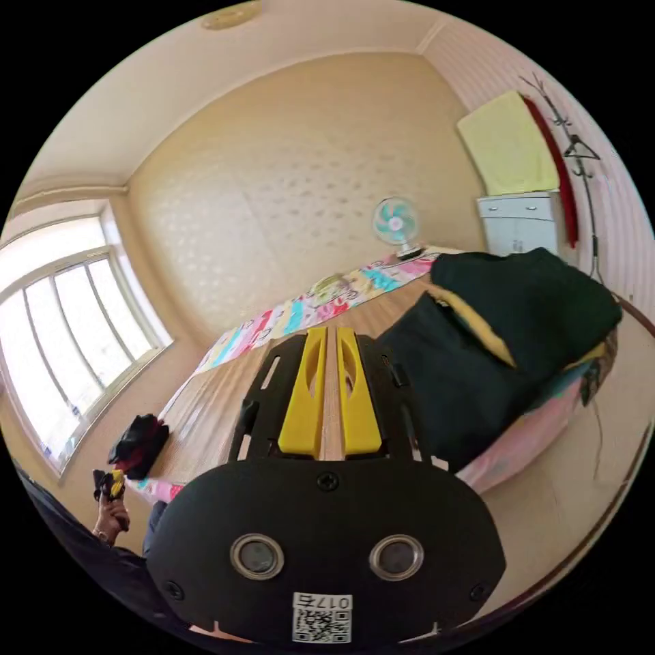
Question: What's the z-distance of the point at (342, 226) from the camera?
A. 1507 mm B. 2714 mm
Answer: A

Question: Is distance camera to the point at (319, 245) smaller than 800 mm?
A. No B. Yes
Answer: A

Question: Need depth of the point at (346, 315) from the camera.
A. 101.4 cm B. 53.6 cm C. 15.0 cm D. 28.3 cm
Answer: A

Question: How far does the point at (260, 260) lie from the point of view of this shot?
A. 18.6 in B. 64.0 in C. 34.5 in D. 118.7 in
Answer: B

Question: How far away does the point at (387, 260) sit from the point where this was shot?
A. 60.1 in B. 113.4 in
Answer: A

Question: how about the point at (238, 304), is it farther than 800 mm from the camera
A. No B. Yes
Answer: B

